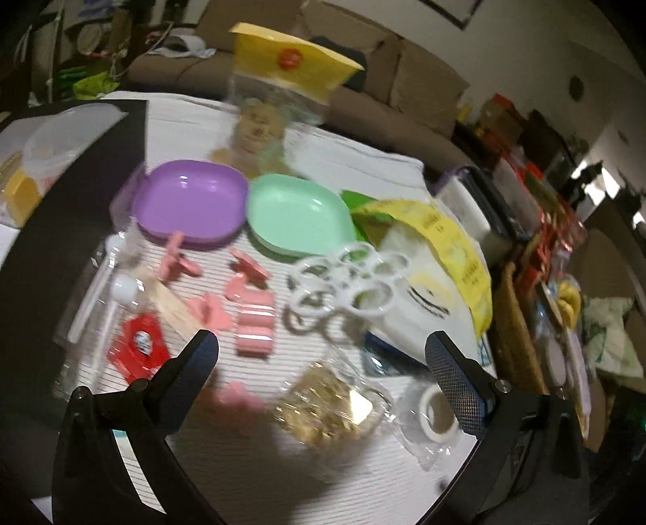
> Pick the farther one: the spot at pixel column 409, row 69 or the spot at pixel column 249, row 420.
the spot at pixel column 409, row 69
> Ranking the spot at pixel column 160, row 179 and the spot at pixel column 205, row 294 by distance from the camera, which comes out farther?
the spot at pixel column 160, row 179
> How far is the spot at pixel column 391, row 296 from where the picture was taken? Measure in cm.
~18.7 cm
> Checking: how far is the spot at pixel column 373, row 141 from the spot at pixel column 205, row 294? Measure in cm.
~96.1 cm
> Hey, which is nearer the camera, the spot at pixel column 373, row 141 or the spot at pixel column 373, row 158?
the spot at pixel column 373, row 158
